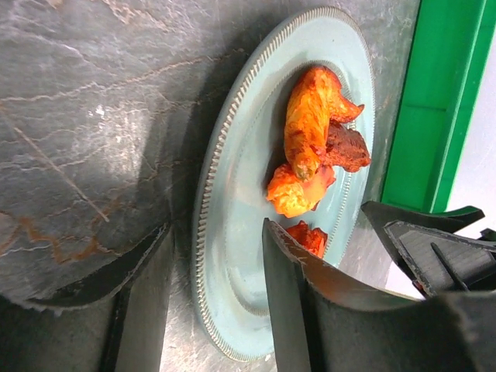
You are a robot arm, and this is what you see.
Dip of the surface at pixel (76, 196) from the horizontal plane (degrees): 0
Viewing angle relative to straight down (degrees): 57
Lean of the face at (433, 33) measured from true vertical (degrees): 9
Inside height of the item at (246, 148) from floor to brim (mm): 15
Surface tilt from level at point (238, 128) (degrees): 15
